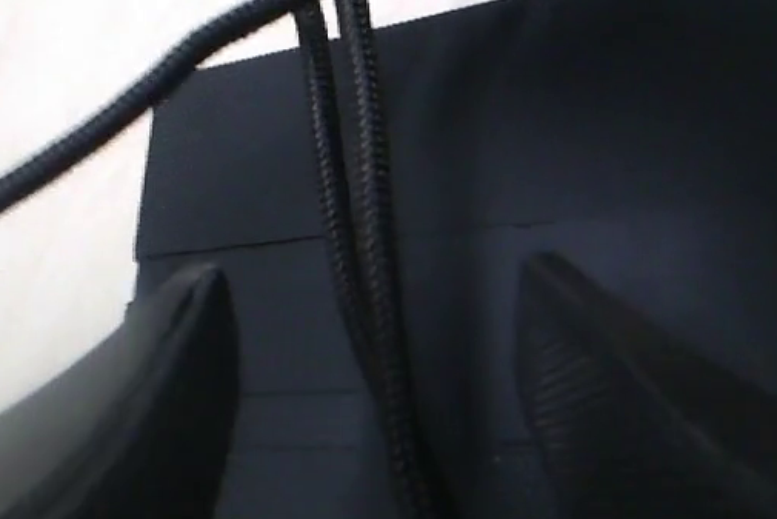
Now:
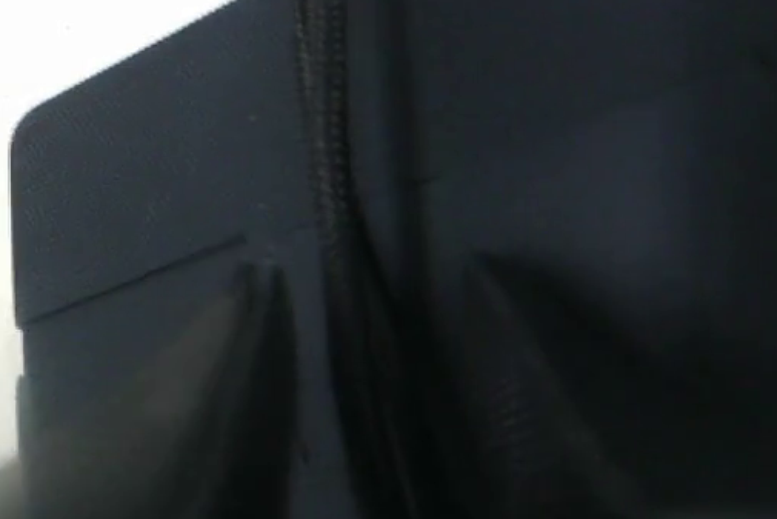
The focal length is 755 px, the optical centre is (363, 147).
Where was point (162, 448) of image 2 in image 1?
on the gripper
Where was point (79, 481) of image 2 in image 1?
on the gripper
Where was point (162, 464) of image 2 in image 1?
on the gripper
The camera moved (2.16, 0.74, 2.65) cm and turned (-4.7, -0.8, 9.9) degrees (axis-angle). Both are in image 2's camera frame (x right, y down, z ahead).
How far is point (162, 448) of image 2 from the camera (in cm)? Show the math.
Match in image 1: it moves with the camera, so can't triangulate
Depth ≈ 6.7 cm
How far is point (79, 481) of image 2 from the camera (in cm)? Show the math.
Match in image 1: it moves with the camera, so can't triangulate
Depth ≈ 6.1 cm
